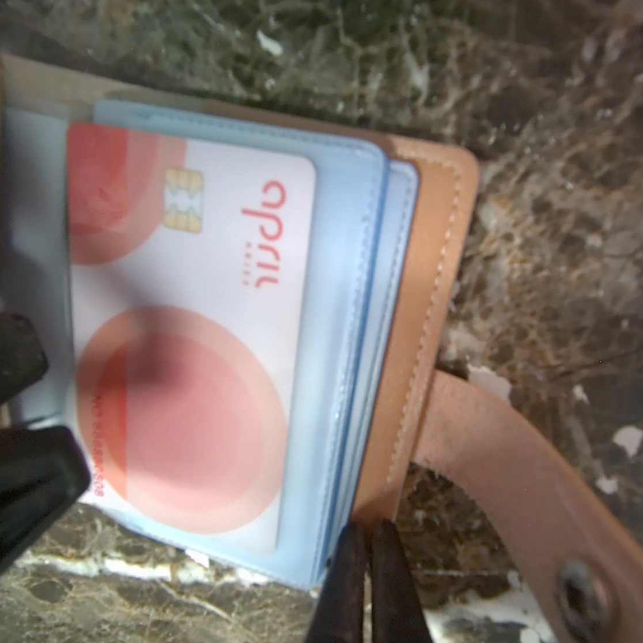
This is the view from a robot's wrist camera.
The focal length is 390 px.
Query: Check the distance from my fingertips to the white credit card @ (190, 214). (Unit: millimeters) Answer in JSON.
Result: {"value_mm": 80}
